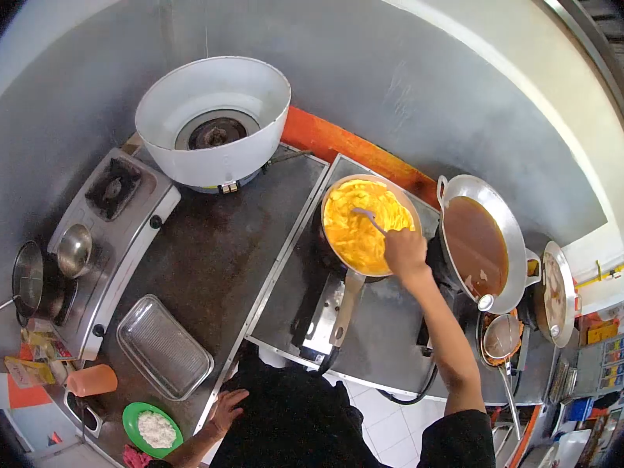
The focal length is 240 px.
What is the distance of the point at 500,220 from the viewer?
75.6 centimetres

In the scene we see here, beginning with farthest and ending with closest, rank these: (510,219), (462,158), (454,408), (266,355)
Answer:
(462,158), (510,219), (266,355), (454,408)

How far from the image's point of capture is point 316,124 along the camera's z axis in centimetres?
106.0

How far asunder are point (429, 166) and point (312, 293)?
2.522ft

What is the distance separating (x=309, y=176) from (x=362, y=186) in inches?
11.29

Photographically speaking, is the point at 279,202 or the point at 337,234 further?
the point at 279,202

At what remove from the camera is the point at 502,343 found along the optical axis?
61.1 cm

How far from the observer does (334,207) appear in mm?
661

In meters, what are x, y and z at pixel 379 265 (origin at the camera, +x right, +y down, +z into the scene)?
(0.184, 0.087, 0.633)

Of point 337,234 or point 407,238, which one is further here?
point 337,234

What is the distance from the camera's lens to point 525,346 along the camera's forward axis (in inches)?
28.79

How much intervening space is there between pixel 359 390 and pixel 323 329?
1.087 m

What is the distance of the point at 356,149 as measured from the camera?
104.9 centimetres

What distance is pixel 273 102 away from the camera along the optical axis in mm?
794

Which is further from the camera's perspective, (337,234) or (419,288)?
(337,234)

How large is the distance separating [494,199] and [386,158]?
52.4 centimetres

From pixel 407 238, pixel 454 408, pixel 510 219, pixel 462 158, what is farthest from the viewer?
pixel 462 158

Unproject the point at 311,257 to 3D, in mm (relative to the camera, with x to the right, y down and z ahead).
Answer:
(-3, 76, 790)

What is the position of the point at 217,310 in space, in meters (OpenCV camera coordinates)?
(-0.287, 0.235, 0.665)

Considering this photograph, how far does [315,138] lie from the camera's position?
1134 mm

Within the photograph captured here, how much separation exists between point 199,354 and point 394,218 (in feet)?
2.316

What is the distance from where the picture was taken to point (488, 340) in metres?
0.645

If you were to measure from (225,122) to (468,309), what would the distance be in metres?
1.157
